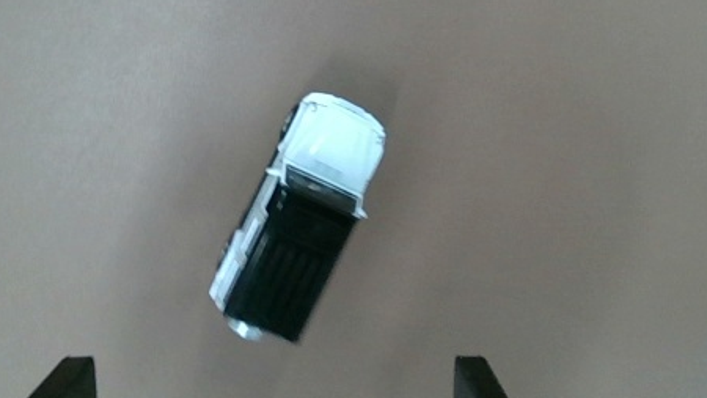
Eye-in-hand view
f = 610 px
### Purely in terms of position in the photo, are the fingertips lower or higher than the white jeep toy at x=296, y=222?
lower

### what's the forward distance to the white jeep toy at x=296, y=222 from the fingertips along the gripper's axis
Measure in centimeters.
roughly 13.5 centimeters

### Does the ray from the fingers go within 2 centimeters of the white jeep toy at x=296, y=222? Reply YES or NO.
YES

